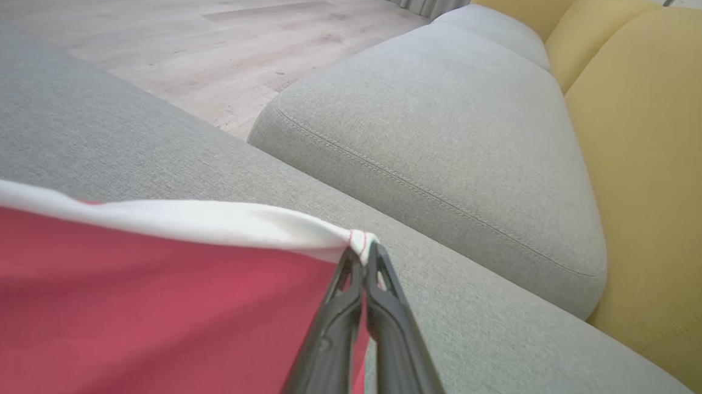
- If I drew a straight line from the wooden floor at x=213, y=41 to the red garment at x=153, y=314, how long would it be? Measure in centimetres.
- ~148.2 cm
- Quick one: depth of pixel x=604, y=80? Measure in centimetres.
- ~84.5 cm
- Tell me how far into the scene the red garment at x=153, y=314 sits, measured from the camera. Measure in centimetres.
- ~14.1 cm
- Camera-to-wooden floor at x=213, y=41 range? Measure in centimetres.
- ~134.6 cm
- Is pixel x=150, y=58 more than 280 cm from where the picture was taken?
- No
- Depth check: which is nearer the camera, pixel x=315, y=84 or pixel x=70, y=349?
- Pixel x=70, y=349
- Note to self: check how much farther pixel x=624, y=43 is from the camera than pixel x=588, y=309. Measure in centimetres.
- ~48.8 cm
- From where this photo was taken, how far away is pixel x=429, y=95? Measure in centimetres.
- ~52.6 cm
